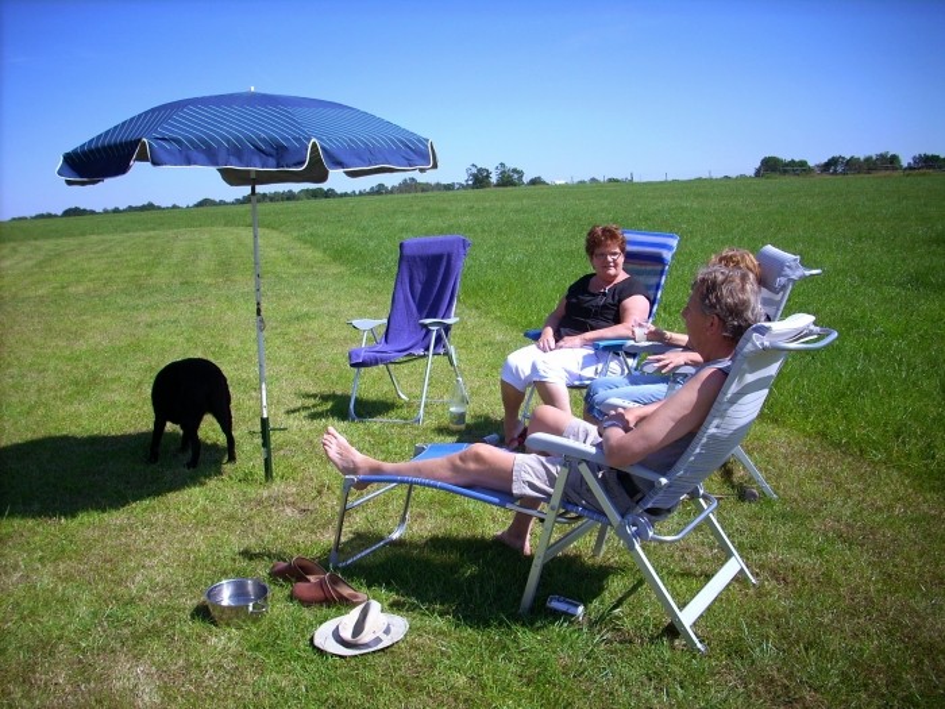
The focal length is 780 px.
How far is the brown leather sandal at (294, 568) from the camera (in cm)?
334.2
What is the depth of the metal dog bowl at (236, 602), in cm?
316.8
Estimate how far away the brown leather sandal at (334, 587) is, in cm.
318.0
